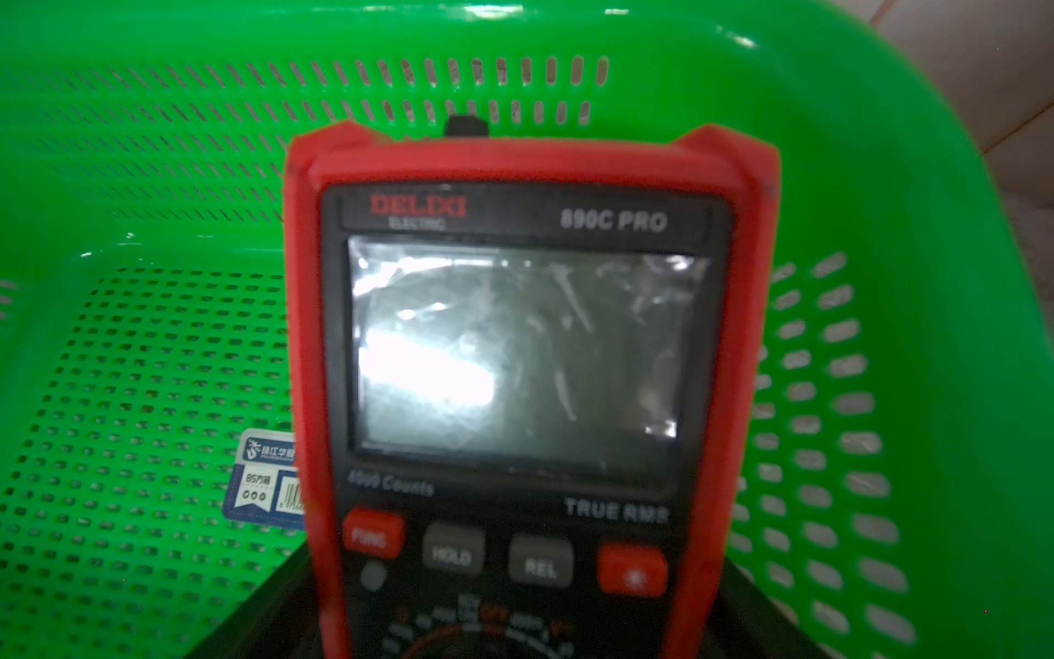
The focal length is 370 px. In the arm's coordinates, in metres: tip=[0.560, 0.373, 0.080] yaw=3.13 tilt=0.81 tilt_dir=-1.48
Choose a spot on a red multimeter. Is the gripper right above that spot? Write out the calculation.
Red multimeter: at (528, 289)
Going straight down, the gripper lands at: (525, 510)
Error right in the picture ≈ 0.009 m
Error up in the picture ≈ 0.040 m
Picture right, in the arm's axes = (cos(yaw), sin(yaw)) = (cos(3.13), sin(3.13)) = (-1.000, 0.012)
Picture up, in the arm's axes = (-sin(yaw), cos(yaw)) = (-0.012, -1.000)
Move = error right · picture right + error up · picture up = 0.009 · (-1.000, 0.012) + 0.040 · (-0.012, -1.000) = (-0.009, -0.040) m
Goal = tip + move = (0.560, 0.373) + (-0.009, -0.040) = (0.551, 0.333) m
Length of the move = √((-0.009)² + (-0.040)²) = 0.041 m
Lined up (within 0.02 m)? 0.041 ≥ 0.02, so no
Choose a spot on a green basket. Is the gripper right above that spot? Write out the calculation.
Green basket: at (118, 403)
Going straight down, the gripper lands at: (525, 510)
Error right in the picture ≈ -0.199 m
Error up in the picture ≈ 0.042 m
Picture right, in the arm's axes = (cos(yaw), sin(yaw)) = (cos(3.13), sin(3.13)) = (-1.000, 0.012)
Picture up, in the arm's axes = (-sin(yaw), cos(yaw)) = (-0.012, -1.000)
Move = error right · picture right + error up · picture up = -0.199 · (-1.000, 0.012) + 0.042 · (-0.012, -1.000) = (0.198, -0.044) m
Goal = tip + move = (0.560, 0.373) + (0.198, -0.044) = (0.758, 0.329) m
Length of the move = √(0.198² + (-0.044)²) = 0.203 m
Lined up (within 0.02 m)? 0.203 ≥ 0.02, so no
